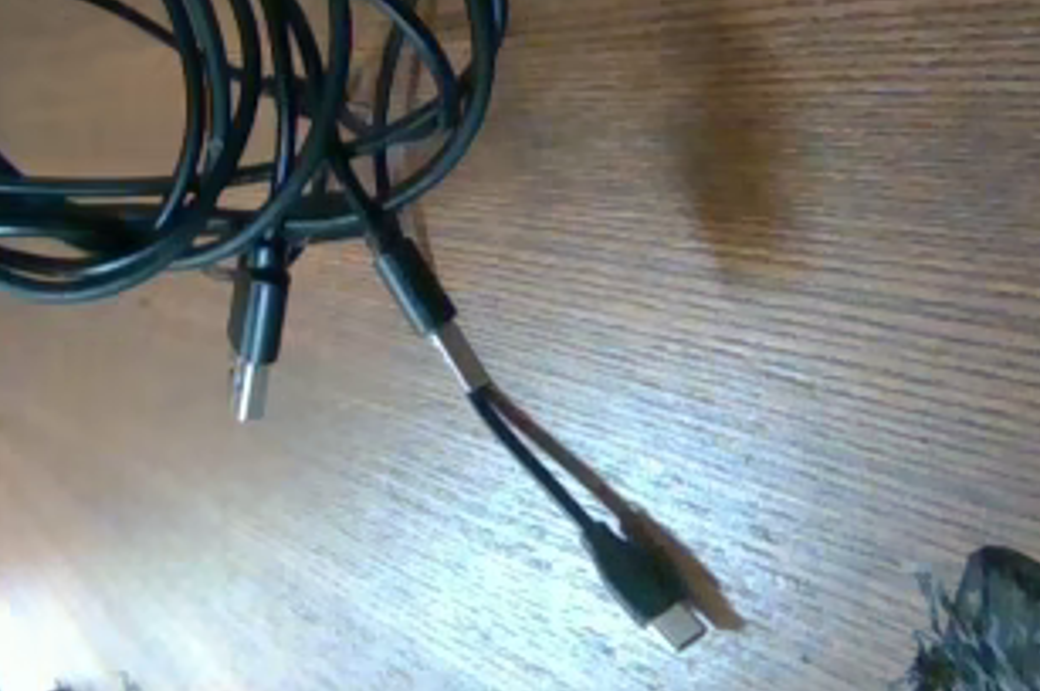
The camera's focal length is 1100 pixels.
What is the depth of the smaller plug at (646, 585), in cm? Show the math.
Physical size ≈ 2.4 cm
Endpoints: (611, 533), (687, 645)
Size in the image = √((687 − 611)² + (645 − 533)²) = 135 px
Depth = focal length × physical size / size in the image = 1100 × 2.4 / 135 = 19.6 cm
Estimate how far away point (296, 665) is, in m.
0.338
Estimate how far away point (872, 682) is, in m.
0.173
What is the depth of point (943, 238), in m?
0.159
